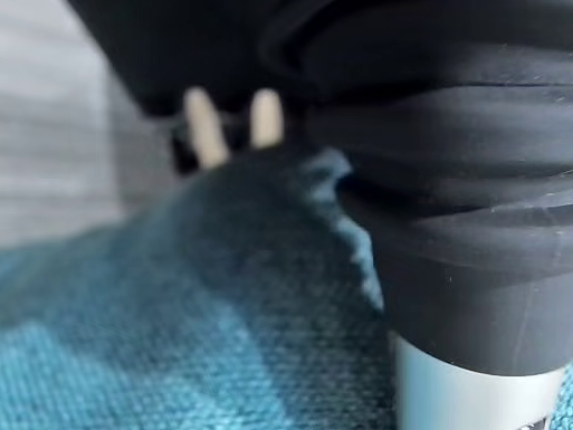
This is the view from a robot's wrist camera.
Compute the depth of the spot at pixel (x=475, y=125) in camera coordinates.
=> 5.7 cm
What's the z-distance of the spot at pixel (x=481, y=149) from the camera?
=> 5.7 cm
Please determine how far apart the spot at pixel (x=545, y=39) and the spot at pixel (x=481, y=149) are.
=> 1.7 cm
